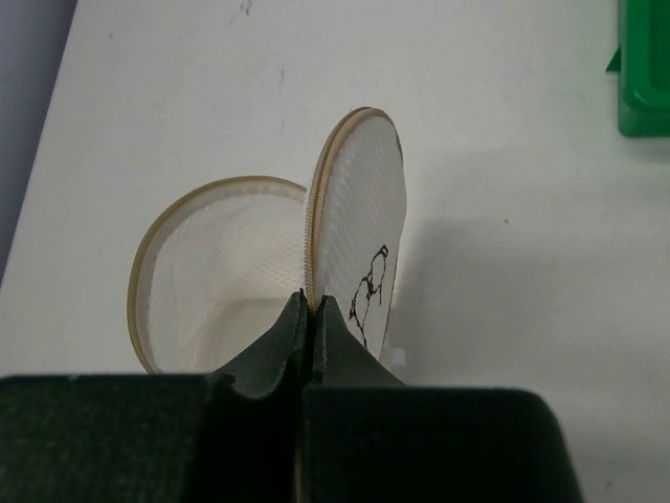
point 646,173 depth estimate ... 29 centimetres.
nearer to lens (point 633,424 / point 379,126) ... Point 379,126.
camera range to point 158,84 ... 44 centimetres.
